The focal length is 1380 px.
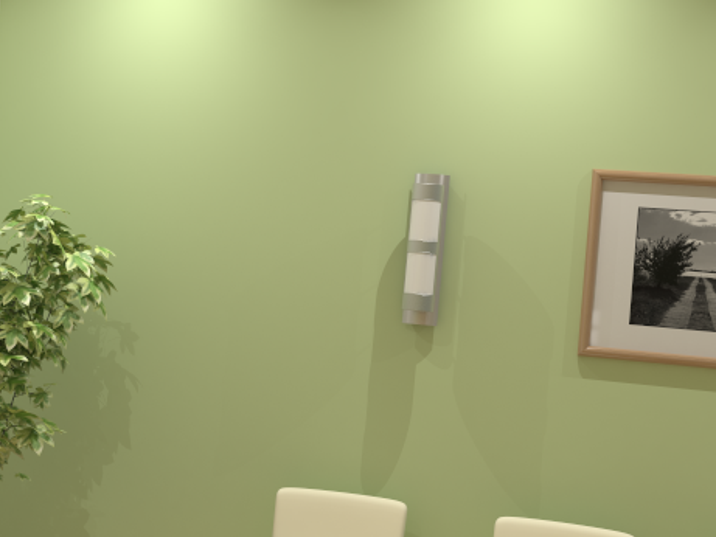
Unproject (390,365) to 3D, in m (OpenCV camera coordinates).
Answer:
(0.12, 0.37, 5.35)

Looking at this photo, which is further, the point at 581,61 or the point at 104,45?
the point at 104,45

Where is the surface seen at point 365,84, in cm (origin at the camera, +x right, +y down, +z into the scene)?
(3, -73, 545)

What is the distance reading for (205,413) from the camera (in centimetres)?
548

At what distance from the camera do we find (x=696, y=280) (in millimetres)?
5158

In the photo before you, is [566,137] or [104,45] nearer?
[566,137]

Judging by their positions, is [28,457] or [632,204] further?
[28,457]

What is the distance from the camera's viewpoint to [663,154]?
521 centimetres

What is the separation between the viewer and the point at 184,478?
18.0 feet

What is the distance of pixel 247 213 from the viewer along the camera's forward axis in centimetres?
550

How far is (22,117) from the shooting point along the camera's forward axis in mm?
5726

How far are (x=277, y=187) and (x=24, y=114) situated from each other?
45.7 inches

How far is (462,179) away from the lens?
17.6 ft

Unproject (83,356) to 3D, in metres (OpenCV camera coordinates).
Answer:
(-1.13, 0.36, 5.60)

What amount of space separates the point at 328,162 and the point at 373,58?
1.46 feet

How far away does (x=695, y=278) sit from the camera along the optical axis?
16.9ft

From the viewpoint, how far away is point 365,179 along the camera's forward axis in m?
5.42

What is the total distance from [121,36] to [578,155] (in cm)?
192

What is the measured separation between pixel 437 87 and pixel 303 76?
0.54m

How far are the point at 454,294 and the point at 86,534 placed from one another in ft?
5.85

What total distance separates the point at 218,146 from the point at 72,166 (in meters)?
0.64
